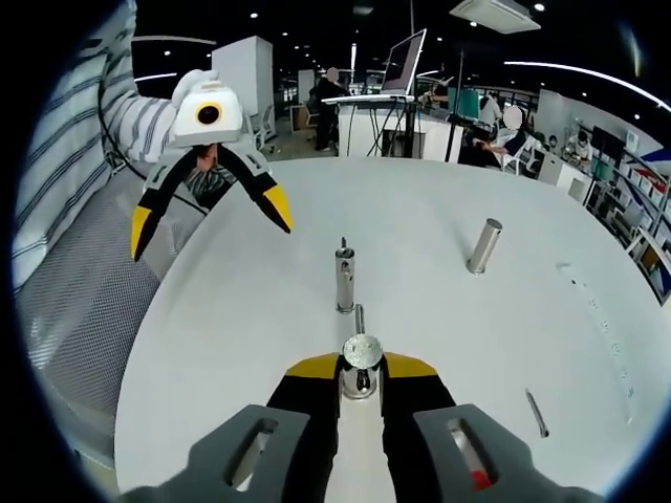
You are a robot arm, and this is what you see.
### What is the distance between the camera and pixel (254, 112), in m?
3.012

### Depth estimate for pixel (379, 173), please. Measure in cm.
46.2

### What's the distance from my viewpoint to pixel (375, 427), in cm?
11.8

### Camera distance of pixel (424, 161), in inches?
21.8

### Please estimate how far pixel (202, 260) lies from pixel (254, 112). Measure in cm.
401.4

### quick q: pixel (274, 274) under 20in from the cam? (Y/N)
Y

